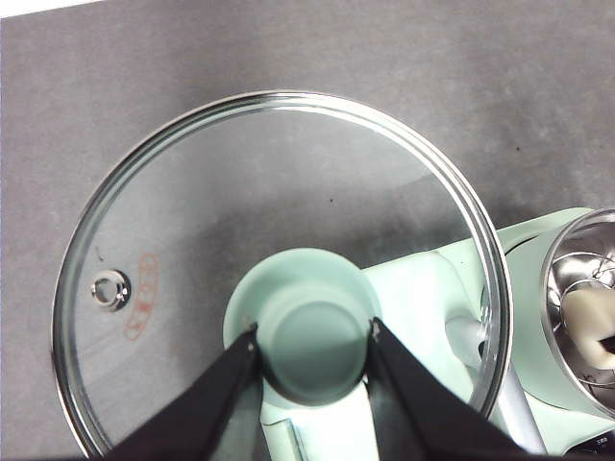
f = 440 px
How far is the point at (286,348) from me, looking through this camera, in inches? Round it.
4 in
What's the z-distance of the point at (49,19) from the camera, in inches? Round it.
19 in
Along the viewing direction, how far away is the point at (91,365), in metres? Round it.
0.39 m
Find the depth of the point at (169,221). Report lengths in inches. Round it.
17 in
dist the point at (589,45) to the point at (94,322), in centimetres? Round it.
64 cm
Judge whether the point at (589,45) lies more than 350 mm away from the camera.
yes
